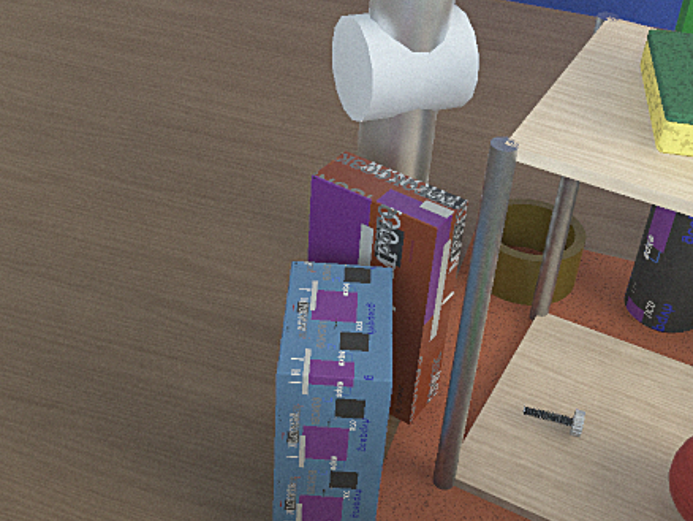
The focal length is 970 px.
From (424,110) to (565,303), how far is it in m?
0.22

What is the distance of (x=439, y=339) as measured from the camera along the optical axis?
2.286ft

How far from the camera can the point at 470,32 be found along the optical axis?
726mm

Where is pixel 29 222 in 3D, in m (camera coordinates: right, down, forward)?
(-0.289, -0.035, 0.886)

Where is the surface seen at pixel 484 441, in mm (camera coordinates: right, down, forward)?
(100, 130, 698)

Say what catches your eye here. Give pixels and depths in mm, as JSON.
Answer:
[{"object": "bolt", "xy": [559, 418], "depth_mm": 703}, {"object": "box", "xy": [331, 410], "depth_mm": 536}]

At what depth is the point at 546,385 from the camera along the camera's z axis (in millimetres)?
747

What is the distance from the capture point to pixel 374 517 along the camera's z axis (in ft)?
1.94

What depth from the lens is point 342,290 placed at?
578mm

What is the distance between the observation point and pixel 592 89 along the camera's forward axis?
0.57 metres

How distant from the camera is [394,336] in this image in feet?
2.23

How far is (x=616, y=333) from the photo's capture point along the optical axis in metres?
0.81
